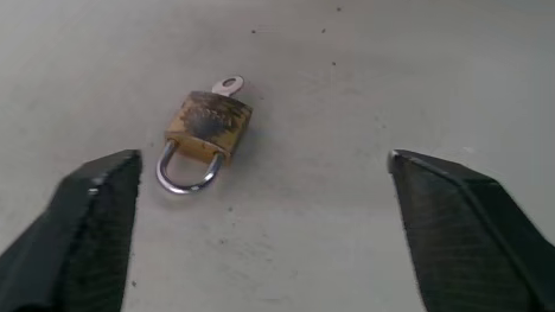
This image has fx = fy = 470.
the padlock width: 2.3 centimetres
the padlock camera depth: 15.4 centimetres
